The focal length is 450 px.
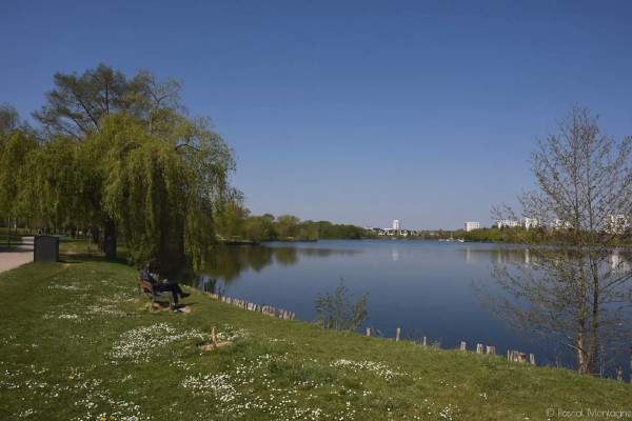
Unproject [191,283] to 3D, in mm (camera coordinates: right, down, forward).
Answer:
(-8156, 4783, 29688)

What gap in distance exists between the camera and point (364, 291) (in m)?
35.0

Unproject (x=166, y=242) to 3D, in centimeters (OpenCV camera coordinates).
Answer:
(-927, 200, 2825)

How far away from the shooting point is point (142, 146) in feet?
84.9

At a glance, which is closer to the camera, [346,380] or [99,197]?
[346,380]

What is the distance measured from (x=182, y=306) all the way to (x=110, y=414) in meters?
9.92

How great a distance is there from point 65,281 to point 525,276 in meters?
18.5

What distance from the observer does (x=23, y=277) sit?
2003 centimetres

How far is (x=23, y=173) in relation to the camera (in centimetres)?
2730

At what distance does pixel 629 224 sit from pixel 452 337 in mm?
10631

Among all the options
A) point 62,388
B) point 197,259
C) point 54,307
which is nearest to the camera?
point 62,388

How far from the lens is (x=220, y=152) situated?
2786 centimetres

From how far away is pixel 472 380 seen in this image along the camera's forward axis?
28.4ft

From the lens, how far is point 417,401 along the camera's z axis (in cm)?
734

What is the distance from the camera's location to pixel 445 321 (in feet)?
81.1

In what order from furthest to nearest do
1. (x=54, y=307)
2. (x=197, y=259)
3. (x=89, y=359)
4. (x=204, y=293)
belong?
(x=197, y=259) > (x=204, y=293) > (x=54, y=307) > (x=89, y=359)

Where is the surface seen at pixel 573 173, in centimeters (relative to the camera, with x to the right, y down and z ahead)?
(751, -109, 1326)

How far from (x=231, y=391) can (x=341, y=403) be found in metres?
1.93

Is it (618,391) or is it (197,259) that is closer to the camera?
(618,391)

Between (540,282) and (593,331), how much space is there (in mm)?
1821

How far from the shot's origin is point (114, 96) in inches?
1545

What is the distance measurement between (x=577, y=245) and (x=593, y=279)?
100 centimetres

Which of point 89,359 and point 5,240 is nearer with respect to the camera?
point 89,359
